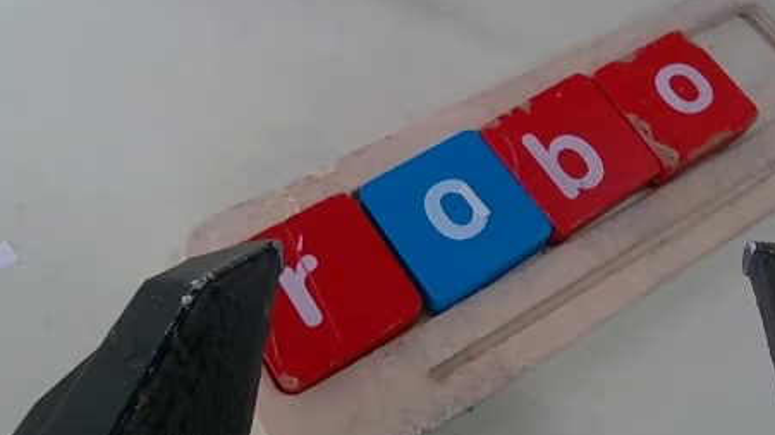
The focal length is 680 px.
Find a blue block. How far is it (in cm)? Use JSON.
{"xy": [459, 220], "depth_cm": 14.6}
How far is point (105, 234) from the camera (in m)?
0.146
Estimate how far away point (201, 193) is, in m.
0.153
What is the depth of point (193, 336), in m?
0.072
